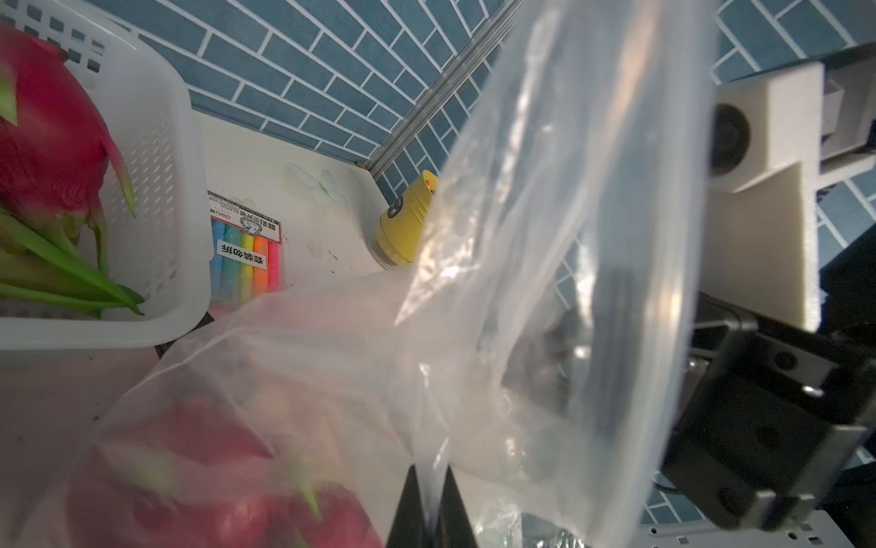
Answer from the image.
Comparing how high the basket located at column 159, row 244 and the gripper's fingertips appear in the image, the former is higher.
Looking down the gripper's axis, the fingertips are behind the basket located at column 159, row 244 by 15cm.
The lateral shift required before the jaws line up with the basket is 19cm to the left.
